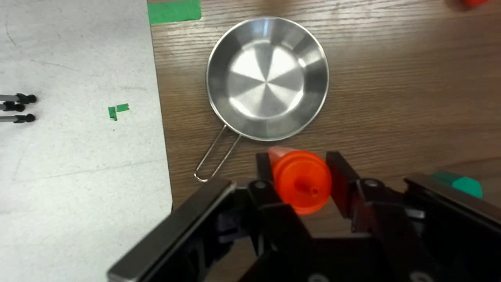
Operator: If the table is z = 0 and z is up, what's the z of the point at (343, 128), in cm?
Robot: 0.0
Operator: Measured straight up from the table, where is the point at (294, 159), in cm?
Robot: 19.2
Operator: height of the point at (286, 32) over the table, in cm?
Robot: 1.7
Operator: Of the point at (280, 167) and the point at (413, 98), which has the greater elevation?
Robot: point at (280, 167)
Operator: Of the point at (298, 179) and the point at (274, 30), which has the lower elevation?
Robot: point at (274, 30)
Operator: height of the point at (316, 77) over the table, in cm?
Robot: 1.5
